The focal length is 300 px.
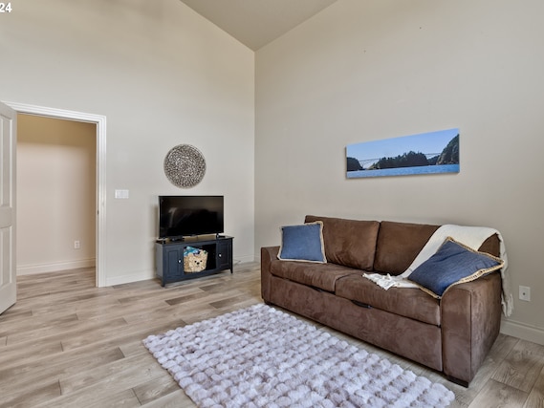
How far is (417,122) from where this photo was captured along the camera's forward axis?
298cm

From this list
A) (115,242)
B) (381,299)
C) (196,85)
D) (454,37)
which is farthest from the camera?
(196,85)

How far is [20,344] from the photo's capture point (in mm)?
2265

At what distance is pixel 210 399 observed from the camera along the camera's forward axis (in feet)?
5.28

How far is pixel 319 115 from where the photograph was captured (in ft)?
13.0

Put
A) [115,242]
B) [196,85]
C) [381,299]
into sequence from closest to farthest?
[381,299]
[115,242]
[196,85]

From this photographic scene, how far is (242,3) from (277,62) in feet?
3.00

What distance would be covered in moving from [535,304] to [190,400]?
102 inches

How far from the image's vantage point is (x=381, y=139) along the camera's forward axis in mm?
3270

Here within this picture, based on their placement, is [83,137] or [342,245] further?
[83,137]

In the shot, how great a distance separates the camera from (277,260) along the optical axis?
3000mm

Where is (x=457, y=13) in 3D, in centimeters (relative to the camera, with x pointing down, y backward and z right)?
(-169, -268, 165)

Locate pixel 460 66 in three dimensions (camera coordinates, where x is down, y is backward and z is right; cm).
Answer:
(-122, -268, 167)

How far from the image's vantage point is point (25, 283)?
3786 millimetres

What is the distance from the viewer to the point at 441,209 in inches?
111

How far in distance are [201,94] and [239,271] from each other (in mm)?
2685

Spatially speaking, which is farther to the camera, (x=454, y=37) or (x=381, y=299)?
(x=454, y=37)

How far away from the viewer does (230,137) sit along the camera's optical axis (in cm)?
483

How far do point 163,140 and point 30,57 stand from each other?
1.58 meters

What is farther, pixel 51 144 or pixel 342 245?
pixel 51 144

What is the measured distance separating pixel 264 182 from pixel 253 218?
2.15 feet

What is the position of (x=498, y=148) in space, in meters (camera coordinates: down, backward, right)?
(-0.45, -2.46, 1.85)

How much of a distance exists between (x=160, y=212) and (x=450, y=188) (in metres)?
3.21
